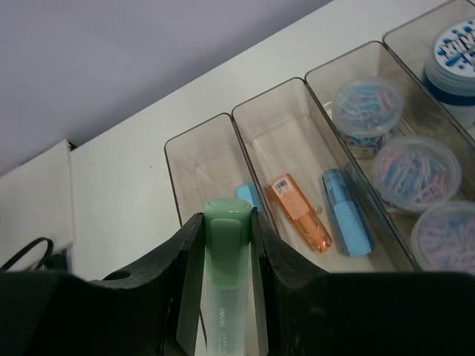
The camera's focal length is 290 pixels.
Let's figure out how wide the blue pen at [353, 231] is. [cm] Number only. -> 2.5
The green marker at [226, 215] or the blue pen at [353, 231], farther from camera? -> blue pen
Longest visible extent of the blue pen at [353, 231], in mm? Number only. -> 83
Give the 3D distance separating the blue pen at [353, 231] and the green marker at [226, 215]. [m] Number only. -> 0.159
